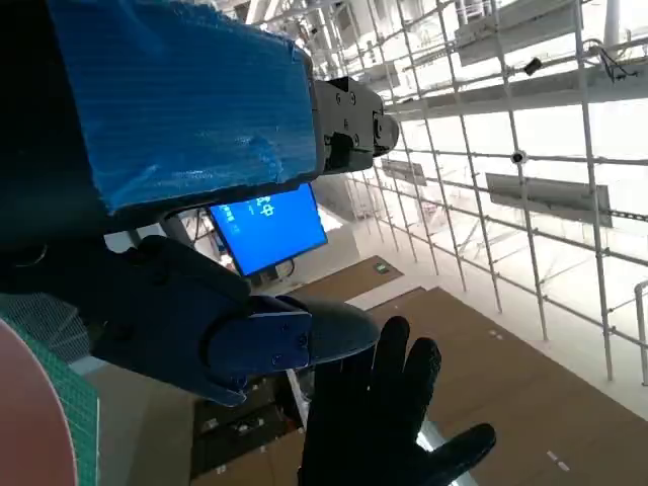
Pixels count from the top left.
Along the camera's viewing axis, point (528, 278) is 3.25 meters out.
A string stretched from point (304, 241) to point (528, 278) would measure 2.54 meters.
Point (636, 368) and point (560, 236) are 0.94 meters apart.
